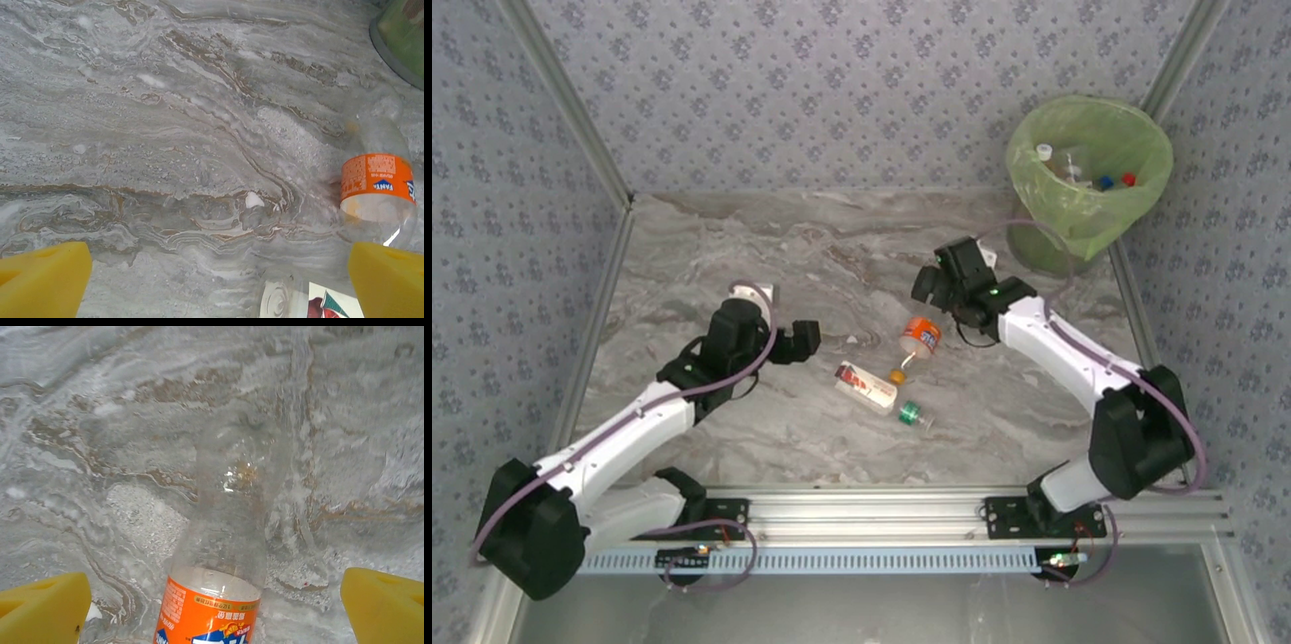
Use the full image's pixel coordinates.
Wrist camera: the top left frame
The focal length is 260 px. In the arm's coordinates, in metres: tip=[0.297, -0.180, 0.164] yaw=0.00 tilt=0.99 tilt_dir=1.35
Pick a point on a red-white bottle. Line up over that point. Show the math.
Red-white bottle: pixel (325, 306)
Where the gripper would land: (162, 282)
Offset right in the image ≈ 0.105 m
Offset up in the image ≈ -0.017 m
Image right, in the arm's axes = (cos(yaw), sin(yaw)) = (cos(0.00), sin(0.00)) = (1.000, 0.000)
Image up, in the arm's axes = (-sin(yaw), cos(yaw)) = (0.000, 1.000)
Move = offset right × image right + offset up × image up = 0.105 × (1.000, 0.000) + (-0.017) × (0.000, 1.000) = (0.105, -0.017) m
New position = tip + move = (0.297, -0.180) + (0.105, -0.017) = (0.402, -0.197) m
Length of the move = √(0.105² + (-0.017)²) = 0.106 m
Lined up before the move (within 0.02 m)? 0.106 ≥ 0.02, so no
